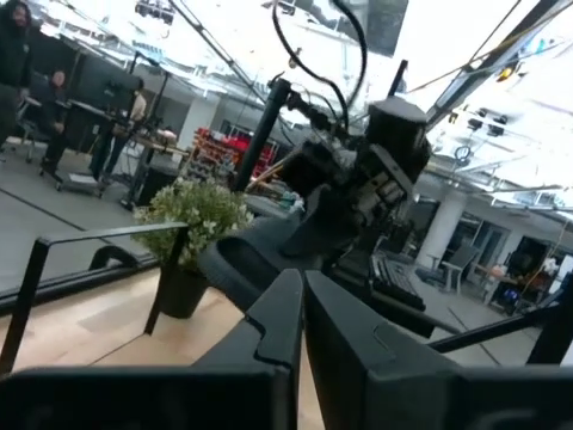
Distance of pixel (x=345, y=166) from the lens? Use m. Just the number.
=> 0.396
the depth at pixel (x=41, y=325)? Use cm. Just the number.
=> 45.4
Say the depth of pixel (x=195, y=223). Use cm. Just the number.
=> 55.6
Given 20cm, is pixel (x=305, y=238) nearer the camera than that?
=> No
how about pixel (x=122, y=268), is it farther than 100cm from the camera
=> No
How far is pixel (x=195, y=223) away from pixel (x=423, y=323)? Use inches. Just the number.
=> 27.6
